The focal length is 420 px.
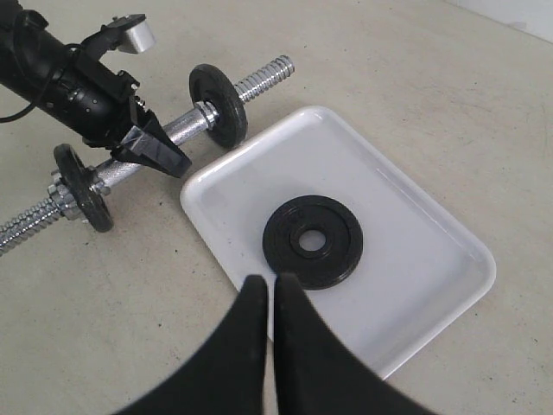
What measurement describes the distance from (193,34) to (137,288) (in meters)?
0.36

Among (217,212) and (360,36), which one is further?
(360,36)

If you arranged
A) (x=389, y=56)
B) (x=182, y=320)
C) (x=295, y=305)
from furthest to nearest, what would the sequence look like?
(x=389, y=56), (x=182, y=320), (x=295, y=305)

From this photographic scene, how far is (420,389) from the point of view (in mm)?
327

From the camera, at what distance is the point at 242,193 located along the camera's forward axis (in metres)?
0.44

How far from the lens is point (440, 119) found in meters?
0.47

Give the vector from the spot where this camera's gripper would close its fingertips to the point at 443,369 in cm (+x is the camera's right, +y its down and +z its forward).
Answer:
(13.1, 10.7, 21.2)

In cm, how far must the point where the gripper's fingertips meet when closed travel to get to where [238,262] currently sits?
28.0

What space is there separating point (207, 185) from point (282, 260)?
0.398 feet

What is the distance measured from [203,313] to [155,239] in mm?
93

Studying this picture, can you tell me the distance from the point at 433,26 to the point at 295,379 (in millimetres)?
573

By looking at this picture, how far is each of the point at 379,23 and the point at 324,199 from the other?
0.29 meters

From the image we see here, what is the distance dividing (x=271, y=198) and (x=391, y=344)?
174 millimetres

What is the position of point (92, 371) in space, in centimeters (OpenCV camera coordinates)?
(-15.2, 15.1, 35.8)

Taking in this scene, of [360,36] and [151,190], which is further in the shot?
[360,36]

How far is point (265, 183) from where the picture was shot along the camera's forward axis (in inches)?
17.35

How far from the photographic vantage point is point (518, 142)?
439mm

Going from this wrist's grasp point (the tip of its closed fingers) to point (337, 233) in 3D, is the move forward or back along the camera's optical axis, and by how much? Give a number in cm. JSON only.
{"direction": "forward", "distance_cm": 26.8}

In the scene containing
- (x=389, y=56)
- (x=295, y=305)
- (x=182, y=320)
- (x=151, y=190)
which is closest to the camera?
(x=295, y=305)

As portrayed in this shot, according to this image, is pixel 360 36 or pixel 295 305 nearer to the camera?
pixel 295 305

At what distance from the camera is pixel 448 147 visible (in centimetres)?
44.4

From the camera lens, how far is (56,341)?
37.5 centimetres

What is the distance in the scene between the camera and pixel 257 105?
50.4 centimetres

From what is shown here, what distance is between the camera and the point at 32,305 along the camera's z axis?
0.40 meters

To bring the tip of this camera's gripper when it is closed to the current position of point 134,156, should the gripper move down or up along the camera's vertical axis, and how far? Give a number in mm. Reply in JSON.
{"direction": "up", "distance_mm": 60}

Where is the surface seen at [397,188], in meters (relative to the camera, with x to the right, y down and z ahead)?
(0.120, -0.002, 0.421)

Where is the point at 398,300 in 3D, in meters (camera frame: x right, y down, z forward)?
(0.105, 0.094, 0.364)
